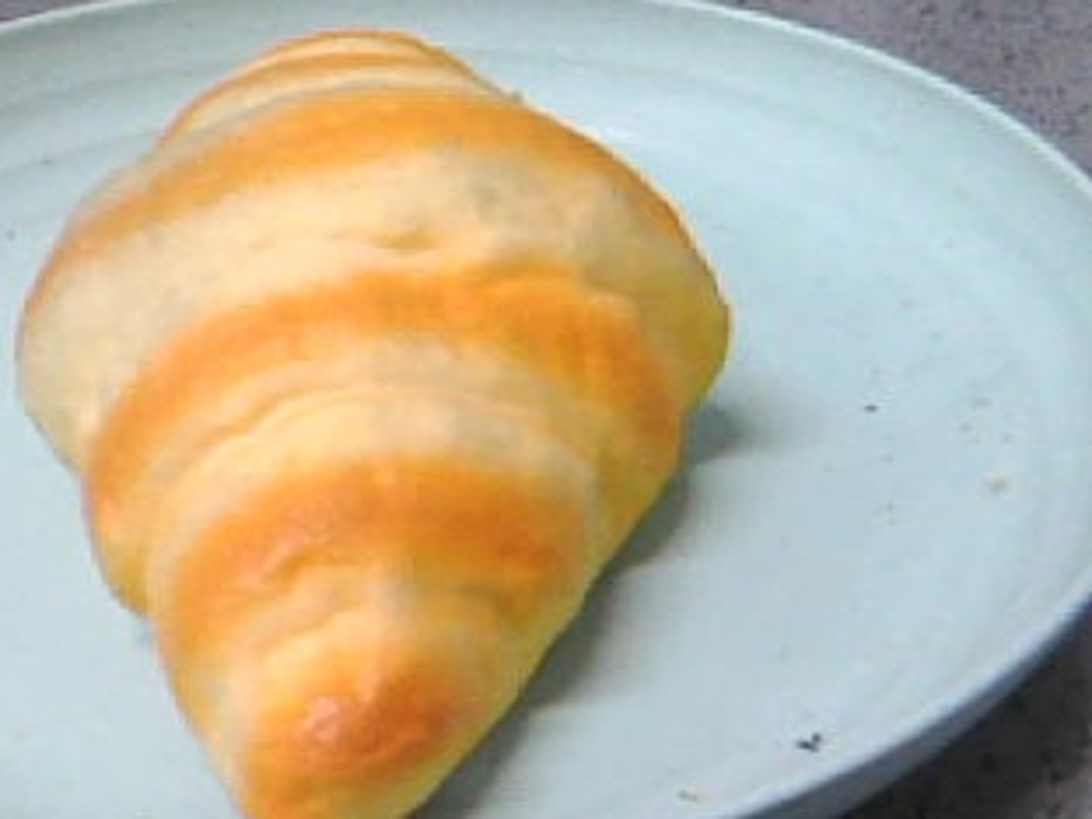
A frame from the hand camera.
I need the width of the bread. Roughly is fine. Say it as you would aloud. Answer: Seventy-six millimetres
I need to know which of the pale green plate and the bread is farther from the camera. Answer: The pale green plate
